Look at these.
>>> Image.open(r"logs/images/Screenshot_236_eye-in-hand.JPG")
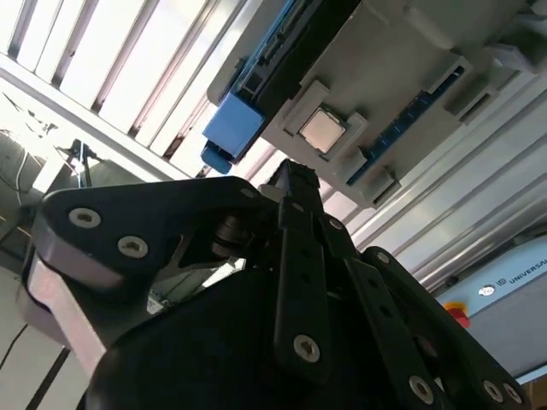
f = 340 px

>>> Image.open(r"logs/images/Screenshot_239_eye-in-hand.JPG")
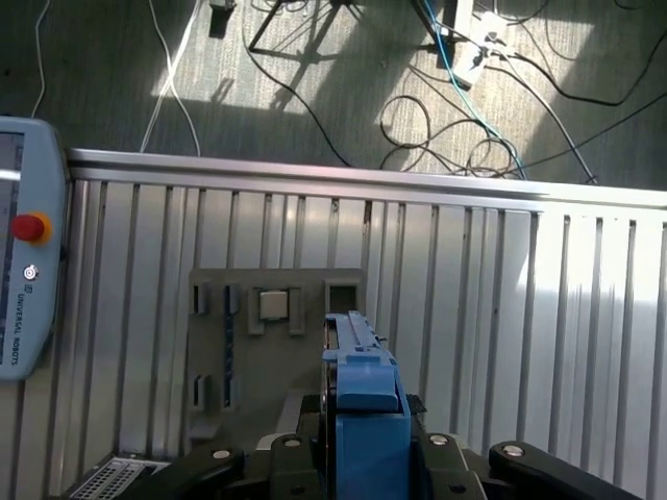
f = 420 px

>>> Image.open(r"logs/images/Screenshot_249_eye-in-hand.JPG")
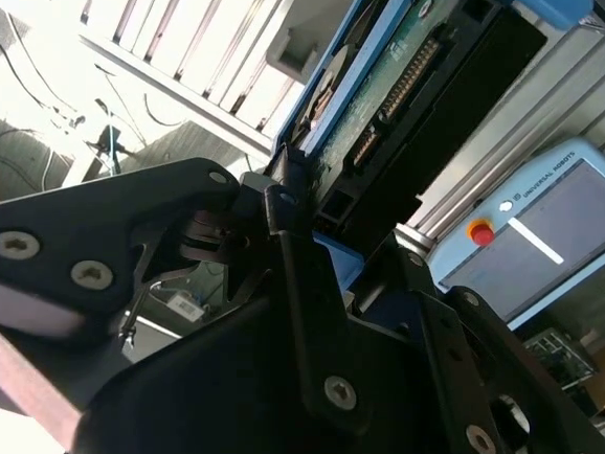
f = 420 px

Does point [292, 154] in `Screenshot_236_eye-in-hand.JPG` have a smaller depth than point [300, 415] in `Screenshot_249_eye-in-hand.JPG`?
Nope
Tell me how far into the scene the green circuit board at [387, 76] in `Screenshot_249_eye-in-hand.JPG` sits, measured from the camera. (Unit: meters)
0.116 m
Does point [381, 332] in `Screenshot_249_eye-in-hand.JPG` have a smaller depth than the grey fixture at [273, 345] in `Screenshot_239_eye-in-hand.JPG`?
Yep
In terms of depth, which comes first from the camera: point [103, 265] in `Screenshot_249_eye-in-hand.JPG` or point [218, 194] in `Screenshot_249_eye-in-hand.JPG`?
Point [103, 265] in `Screenshot_249_eye-in-hand.JPG`
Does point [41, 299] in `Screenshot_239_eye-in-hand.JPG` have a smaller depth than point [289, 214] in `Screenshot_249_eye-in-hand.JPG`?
Nope
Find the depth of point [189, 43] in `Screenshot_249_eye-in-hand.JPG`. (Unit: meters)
0.490 m
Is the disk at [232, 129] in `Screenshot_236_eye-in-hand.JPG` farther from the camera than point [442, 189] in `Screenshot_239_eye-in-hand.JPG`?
Nope
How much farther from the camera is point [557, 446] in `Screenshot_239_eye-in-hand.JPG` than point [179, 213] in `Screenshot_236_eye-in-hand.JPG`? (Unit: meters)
0.397 m
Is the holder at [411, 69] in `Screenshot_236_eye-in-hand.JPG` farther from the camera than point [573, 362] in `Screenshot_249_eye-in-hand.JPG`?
Nope
